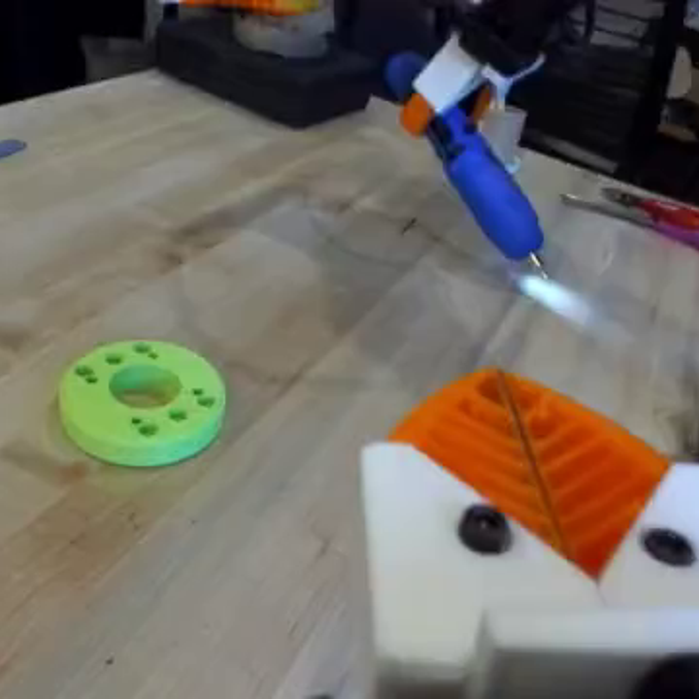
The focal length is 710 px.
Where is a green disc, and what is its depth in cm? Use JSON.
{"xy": [142, 391], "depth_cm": 40.6}
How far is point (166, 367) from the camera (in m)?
0.401
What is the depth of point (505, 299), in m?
0.583
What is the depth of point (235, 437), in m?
0.395
